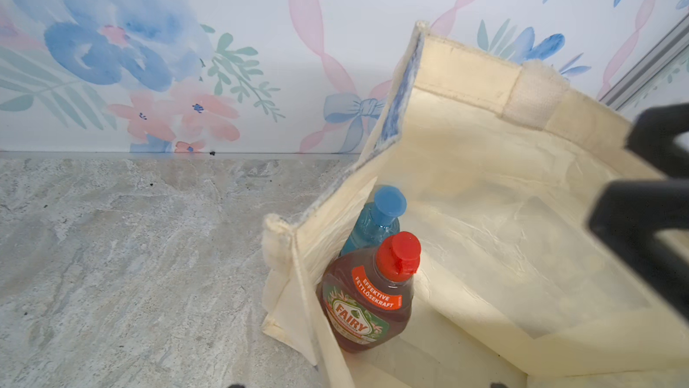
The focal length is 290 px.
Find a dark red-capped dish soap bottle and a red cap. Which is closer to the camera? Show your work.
Dark red-capped dish soap bottle: at (364, 289), depth: about 22.5 cm
Red cap: at (399, 251), depth: about 19.4 cm
Comparison: 19.4 < 22.5
Answer: red cap
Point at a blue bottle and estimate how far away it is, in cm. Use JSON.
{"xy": [376, 226], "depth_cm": 26.9}
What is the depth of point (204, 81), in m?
0.362
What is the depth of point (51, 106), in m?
0.337
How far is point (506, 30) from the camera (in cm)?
42.3
